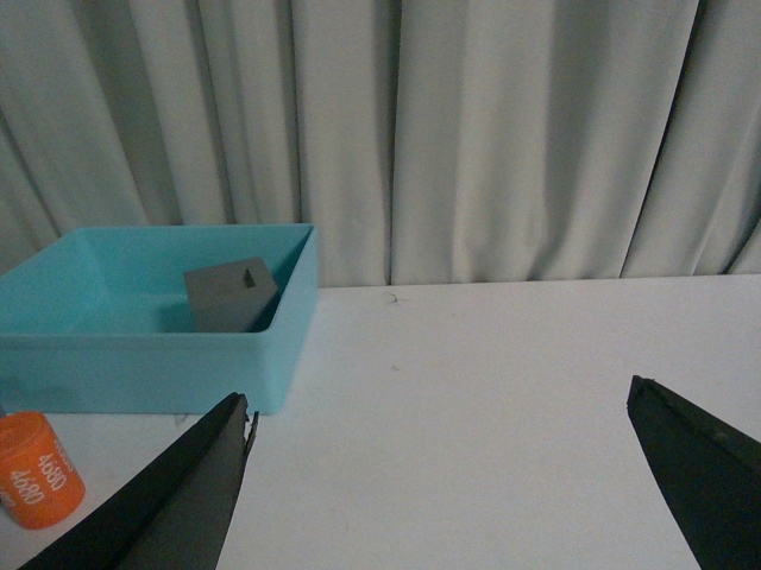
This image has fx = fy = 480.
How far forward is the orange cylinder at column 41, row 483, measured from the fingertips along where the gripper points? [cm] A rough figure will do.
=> Estimated 15 cm.
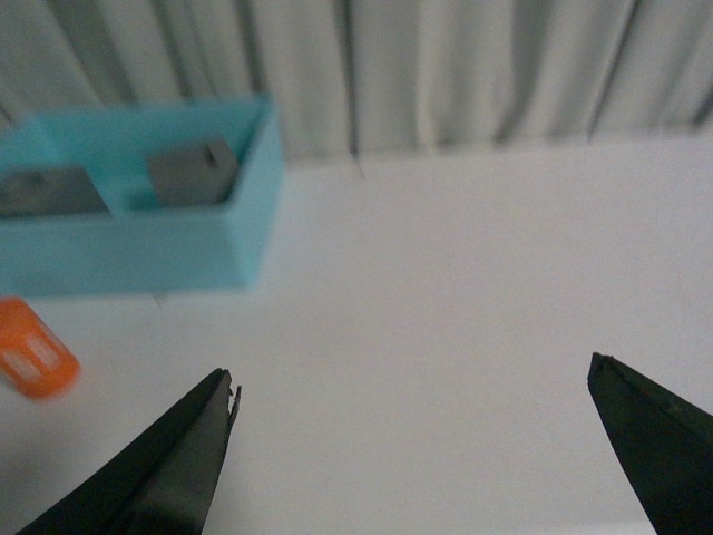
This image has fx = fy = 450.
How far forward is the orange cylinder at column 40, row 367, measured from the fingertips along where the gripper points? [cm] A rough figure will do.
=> Estimated 19 cm.
